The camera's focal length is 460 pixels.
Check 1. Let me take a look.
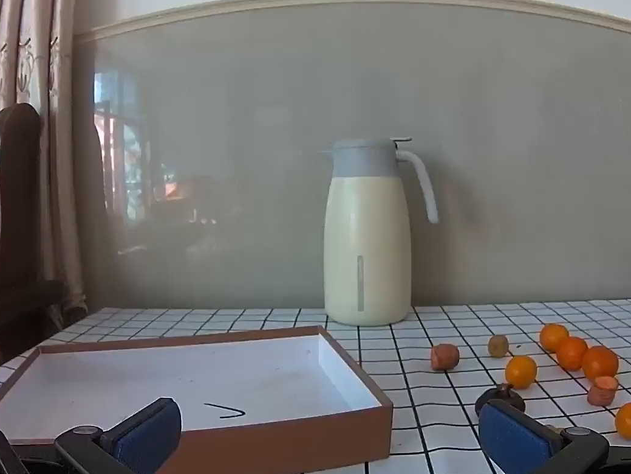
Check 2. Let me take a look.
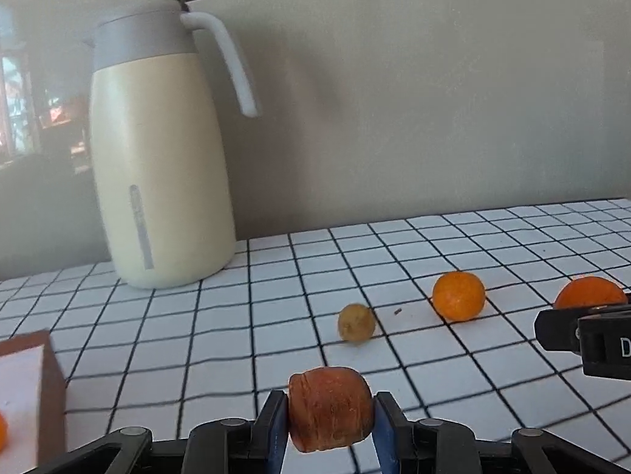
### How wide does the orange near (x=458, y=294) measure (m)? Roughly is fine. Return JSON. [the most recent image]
{"value_m": 0.04}

